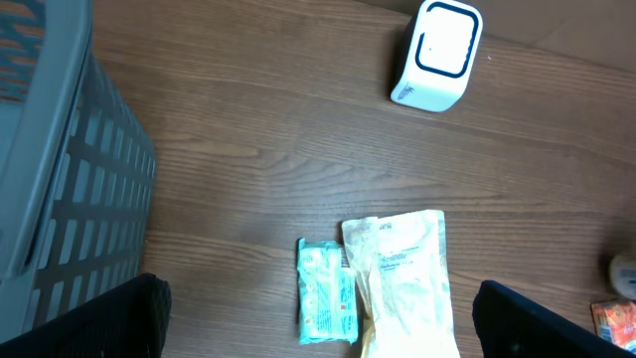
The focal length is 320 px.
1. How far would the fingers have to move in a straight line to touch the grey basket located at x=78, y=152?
Right now, the grey basket located at x=78, y=152 is 17.1 centimetres from the gripper tips.
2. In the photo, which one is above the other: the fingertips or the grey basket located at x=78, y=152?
The grey basket located at x=78, y=152 appears above the fingertips in the photo.
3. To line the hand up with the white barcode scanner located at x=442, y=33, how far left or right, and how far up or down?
For a straight-on approach to the white barcode scanner located at x=442, y=33, shift the end effector 15.9 centimetres right and 6.0 centimetres up.
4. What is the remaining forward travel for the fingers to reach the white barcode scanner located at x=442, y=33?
The white barcode scanner located at x=442, y=33 lies ahead of the gripper tips, along the gripper axis, by 38.4 centimetres.
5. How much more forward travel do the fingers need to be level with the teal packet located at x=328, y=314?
In the gripper's forward direction, the gap from the tips to the teal packet located at x=328, y=314 measures 20.7 centimetres.
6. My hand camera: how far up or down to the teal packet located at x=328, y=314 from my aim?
The gripper's vertical error to the teal packet located at x=328, y=314, expressed in its own frame, is 24.5 centimetres down.
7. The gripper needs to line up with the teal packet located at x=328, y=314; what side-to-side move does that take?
The left/right displacement of the teal packet located at x=328, y=314 relative to the tool tip is 1.1 centimetres right.
